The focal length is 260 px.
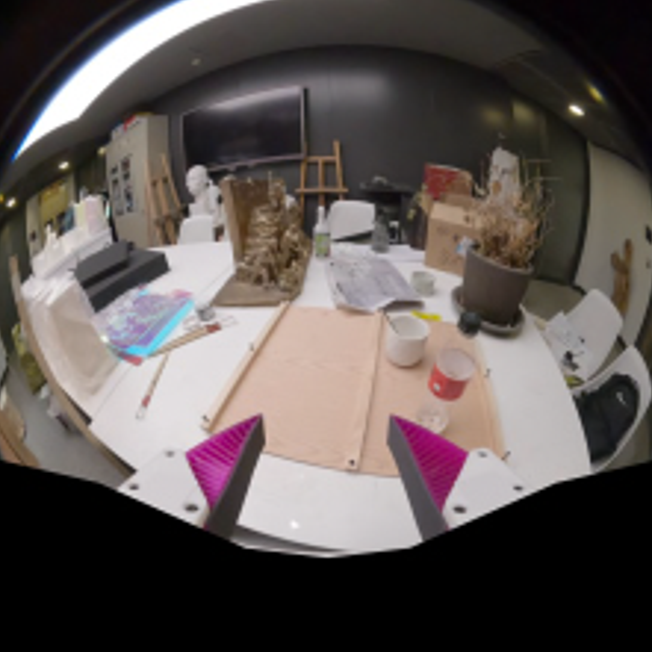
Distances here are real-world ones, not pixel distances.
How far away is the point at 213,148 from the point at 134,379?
268.7cm

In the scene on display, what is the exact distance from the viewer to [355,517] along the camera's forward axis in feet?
0.98

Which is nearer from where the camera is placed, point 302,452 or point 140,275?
point 302,452

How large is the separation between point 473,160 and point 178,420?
2950 mm

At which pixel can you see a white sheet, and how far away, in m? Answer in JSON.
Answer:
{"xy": [370, 278], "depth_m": 0.886}

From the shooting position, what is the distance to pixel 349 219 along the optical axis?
188.0cm

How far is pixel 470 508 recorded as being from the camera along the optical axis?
0.06 m

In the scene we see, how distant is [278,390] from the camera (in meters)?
0.51

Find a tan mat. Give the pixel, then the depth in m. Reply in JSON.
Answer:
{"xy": [317, 379], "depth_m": 0.534}

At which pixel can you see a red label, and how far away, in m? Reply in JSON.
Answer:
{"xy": [446, 387], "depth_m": 0.326}

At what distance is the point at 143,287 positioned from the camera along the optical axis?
2.996 feet

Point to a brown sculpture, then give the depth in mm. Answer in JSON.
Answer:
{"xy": [264, 255], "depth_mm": 744}

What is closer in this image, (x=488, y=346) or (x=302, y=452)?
(x=302, y=452)

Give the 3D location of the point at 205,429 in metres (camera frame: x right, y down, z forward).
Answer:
(-0.223, 0.190, 0.410)

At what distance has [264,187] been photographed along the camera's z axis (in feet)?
3.01

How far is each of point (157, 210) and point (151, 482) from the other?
3.12 metres

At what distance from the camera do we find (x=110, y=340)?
1.942 feet

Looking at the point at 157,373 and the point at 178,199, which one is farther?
the point at 178,199

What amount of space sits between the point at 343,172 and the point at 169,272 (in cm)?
196.0

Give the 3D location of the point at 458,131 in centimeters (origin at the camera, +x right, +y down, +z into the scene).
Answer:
(132.2, -194.4, 172.3)

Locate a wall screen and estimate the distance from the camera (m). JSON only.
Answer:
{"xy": [246, 128], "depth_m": 1.949}

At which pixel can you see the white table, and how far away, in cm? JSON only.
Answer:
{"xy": [328, 503], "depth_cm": 32.3}

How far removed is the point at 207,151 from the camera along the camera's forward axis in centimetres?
211.2
